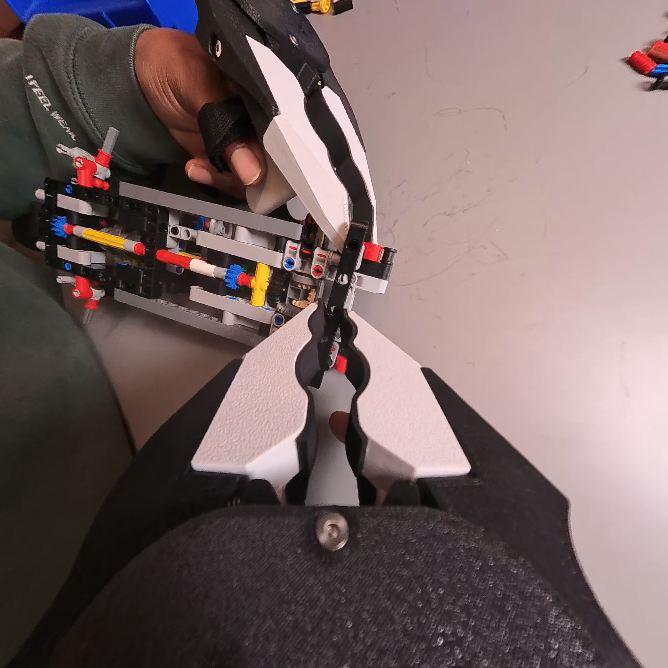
1. What is the true 3D distance from the grey table near x=506, y=325 to the spot at pixel x=1, y=165, in inches?
14.7in.
2. camera to the spot at pixel x=284, y=335 distance pls
Use inches.
4.2in.
3. Depth of the grey table near x=506, y=325 from the viewer, in inches?
6.1in.
4. What is the depth value of the spot at pixel x=215, y=481, in inches?
2.4in.
5. What's the as-the-crow-flies distance from the spot at pixel x=215, y=481 to the spot at pixel x=284, y=335, in inches?
2.2in.
6. What is the direct line distance between the spot at pixel x=273, y=463 and the spot at pixel x=629, y=569, in inches?
6.6in.
7. From where this photo was taken, how far away is the spot at pixel x=81, y=32, in inches?
6.7in.
